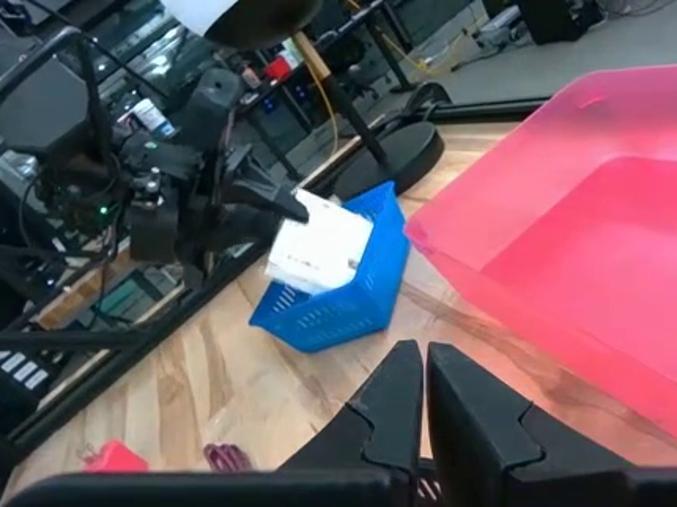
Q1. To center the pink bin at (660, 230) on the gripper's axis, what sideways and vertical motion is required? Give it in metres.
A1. 0.158 metres to the right; 0.025 metres down

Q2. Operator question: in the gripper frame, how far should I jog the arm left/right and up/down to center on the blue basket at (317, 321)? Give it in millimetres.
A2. 64 millimetres to the left; 119 millimetres down

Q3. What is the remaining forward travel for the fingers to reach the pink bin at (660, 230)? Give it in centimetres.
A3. 20.6 centimetres

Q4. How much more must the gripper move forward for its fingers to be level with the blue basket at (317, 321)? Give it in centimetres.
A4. 27.7 centimetres

